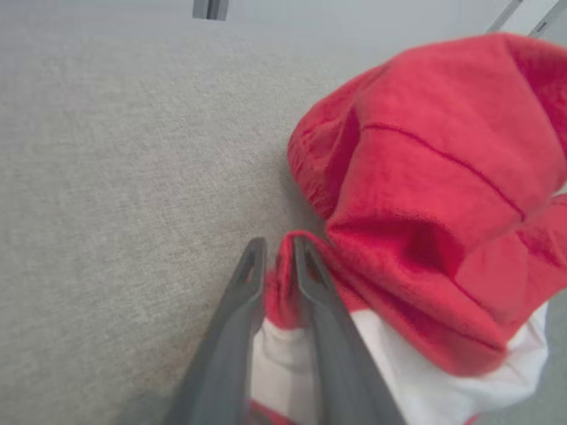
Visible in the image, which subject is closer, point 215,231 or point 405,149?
point 405,149

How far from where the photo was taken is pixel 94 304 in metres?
0.10

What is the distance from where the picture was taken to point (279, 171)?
16.7 centimetres

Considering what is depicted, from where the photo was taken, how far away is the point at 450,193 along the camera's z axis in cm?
8.4

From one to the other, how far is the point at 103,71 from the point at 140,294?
0.14 m

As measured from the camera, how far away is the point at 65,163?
12.4 centimetres

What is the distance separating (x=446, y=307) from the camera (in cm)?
8.3

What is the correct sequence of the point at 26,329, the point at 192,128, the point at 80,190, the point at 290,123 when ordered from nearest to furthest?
the point at 26,329 < the point at 80,190 < the point at 192,128 < the point at 290,123

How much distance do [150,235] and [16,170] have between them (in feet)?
0.20

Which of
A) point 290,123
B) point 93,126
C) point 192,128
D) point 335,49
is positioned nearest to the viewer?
point 93,126

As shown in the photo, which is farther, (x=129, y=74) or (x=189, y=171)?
(x=129, y=74)

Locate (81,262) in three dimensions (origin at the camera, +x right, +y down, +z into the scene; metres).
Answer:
(-0.073, 0.018, 0.103)

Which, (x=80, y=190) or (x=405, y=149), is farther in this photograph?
(x=80, y=190)

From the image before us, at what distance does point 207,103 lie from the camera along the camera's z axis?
18.4 centimetres

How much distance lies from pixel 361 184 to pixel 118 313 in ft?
0.30

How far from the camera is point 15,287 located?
0.301 feet

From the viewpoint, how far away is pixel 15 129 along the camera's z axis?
4.99 inches

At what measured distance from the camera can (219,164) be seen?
0.509 ft

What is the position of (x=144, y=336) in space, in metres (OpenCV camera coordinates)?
(-0.048, 0.043, 0.097)

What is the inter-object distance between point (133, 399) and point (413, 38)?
1055 mm

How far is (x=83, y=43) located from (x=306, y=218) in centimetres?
18.0

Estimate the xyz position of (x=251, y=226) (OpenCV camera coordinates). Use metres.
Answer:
(-0.015, 0.007, 0.138)

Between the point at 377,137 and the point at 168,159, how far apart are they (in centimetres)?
10.2
